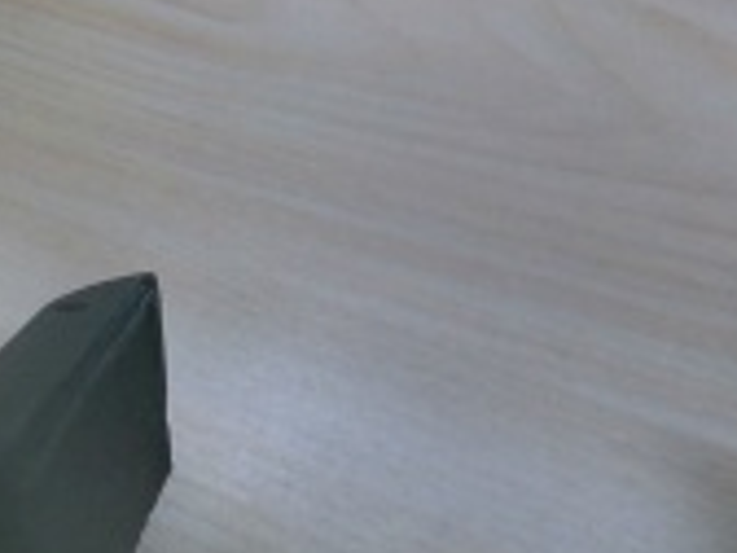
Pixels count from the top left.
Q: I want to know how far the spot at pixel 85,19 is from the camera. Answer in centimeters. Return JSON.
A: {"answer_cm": 16.5}
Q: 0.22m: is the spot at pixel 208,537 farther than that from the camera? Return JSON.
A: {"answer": false}
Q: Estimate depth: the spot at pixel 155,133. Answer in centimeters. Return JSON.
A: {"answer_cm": 15.0}
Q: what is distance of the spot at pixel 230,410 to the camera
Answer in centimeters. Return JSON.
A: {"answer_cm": 12.4}
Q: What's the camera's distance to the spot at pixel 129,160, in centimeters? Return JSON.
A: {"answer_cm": 14.8}
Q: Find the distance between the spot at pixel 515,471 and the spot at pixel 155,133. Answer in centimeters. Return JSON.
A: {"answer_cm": 7.7}
